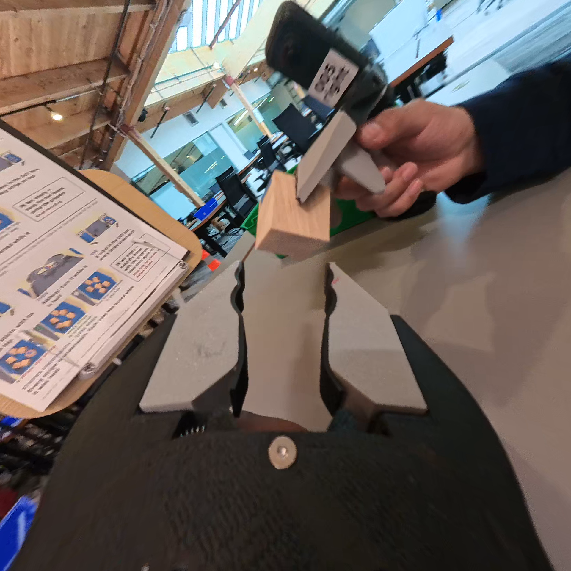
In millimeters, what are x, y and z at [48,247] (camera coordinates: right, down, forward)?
(-336, -54, 340)

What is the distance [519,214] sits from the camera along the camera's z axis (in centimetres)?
21.4

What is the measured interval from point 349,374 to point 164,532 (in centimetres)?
5.2

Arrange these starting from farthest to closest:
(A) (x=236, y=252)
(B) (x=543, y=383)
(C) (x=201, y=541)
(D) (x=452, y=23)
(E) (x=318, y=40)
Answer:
(D) (x=452, y=23)
(A) (x=236, y=252)
(E) (x=318, y=40)
(B) (x=543, y=383)
(C) (x=201, y=541)

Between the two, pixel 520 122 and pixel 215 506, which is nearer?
pixel 215 506

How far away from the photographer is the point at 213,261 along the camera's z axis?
2058 millimetres

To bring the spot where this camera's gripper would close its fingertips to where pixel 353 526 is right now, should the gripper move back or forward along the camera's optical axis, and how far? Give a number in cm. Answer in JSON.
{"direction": "back", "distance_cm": 11.2}

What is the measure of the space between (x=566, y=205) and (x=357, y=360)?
25.1 centimetres

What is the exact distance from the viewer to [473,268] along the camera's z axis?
207mm

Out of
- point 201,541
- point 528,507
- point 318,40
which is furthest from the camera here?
point 318,40

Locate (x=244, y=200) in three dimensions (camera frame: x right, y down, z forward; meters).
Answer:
(-0.564, -1.158, 3.279)

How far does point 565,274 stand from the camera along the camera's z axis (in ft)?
0.526

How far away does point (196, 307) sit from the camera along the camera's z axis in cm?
9.5

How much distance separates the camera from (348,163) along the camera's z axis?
0.526 feet

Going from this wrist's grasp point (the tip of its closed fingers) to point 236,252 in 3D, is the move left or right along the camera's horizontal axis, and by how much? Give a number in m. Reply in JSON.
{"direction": "left", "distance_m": 0.157}

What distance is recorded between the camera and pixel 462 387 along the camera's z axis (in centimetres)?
6.7

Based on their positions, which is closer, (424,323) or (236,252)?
(424,323)

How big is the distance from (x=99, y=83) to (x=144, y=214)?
5.439m

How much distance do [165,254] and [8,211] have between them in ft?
0.660

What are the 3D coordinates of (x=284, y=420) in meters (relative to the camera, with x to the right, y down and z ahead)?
(-0.001, 0.122, 0.216)

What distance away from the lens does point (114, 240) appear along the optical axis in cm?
38.5

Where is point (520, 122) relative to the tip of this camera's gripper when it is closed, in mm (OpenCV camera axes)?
(199, -123, 50)

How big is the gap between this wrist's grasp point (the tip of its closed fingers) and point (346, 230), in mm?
279

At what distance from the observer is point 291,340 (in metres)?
0.296

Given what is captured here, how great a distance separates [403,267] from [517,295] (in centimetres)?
10.0

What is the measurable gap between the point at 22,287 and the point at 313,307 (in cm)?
38.0

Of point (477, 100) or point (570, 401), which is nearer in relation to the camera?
point (570, 401)
